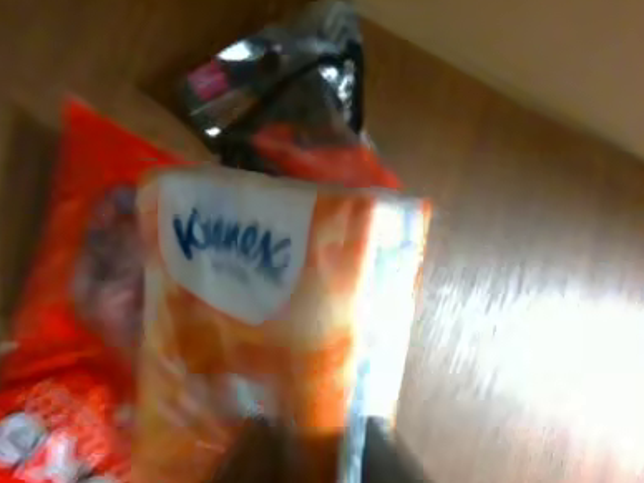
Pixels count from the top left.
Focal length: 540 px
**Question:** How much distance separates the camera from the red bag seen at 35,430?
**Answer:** I'd estimate 18.4 centimetres.

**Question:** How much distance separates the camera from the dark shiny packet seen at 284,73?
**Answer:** I'd estimate 22.9 centimetres.

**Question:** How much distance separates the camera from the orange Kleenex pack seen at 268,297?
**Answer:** I'd estimate 8.7 centimetres.

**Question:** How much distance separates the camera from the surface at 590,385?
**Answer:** I'd estimate 29.6 centimetres.

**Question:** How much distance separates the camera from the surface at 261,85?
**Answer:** I'd estimate 22.9 centimetres.

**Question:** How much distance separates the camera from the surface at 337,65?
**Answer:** I'd estimate 23.5 centimetres.

